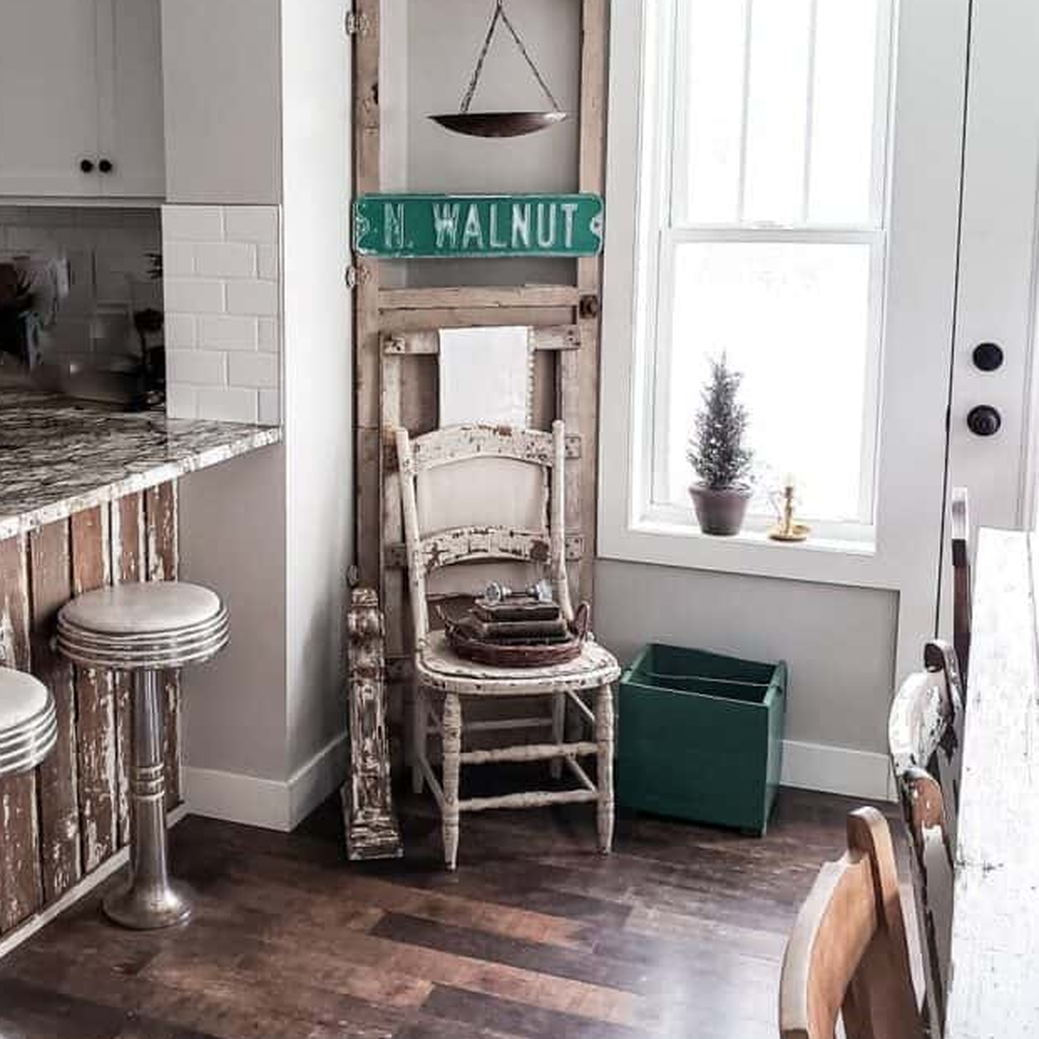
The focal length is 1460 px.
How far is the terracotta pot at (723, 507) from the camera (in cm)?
360.2
